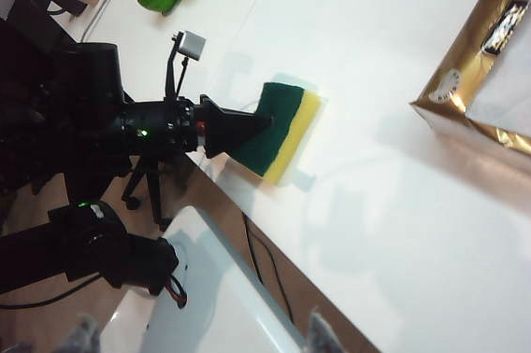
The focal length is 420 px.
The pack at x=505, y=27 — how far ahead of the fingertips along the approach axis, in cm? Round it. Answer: 21 cm
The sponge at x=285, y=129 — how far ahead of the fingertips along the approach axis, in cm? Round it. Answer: 34 cm
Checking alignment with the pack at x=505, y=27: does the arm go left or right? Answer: Right
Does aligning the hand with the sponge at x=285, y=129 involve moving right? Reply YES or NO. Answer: YES
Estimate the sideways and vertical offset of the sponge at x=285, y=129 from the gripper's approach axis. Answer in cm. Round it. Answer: Right 4 cm, down 13 cm
